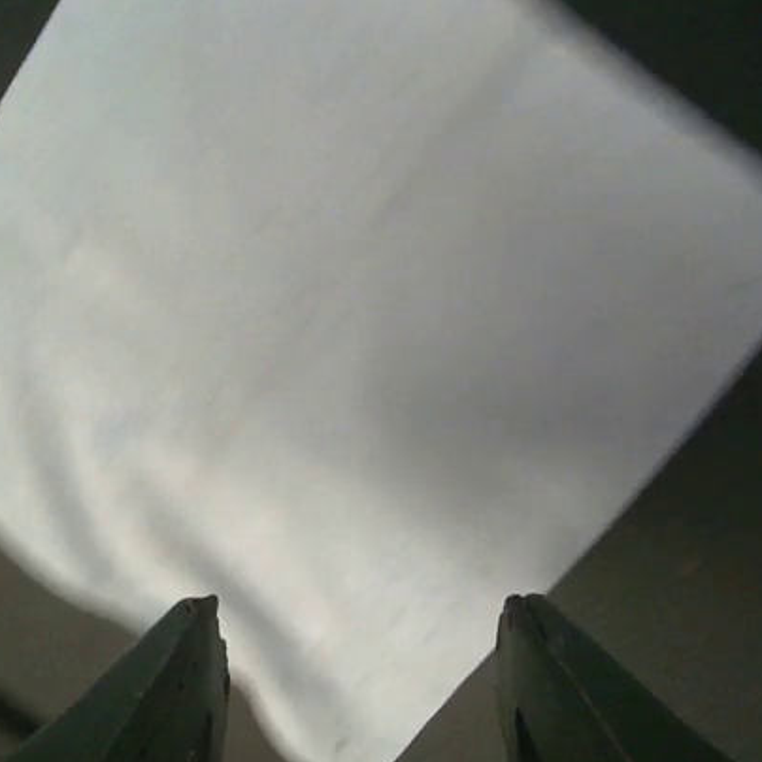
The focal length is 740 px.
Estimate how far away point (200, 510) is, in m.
0.145
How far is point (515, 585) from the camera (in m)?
0.142
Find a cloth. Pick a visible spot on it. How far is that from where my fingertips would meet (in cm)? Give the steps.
Where the fingertips would meet: at (364, 634), depth ≈ 9.6 cm
Cloth: at (332, 281), depth ≈ 13.4 cm
Forward = object depth - fingertip depth = 13.4 - 9.6 = 3.8 cm
Right of the fingertips ≈ -0.5 cm
Down from the fingertips ≈ -5.1 cm
Straight-line distance = √(forward² + right² + down²) = √(3.8² + (-0.5)² + (-5.1)²) = 6.4 cm
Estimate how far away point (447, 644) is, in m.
0.146
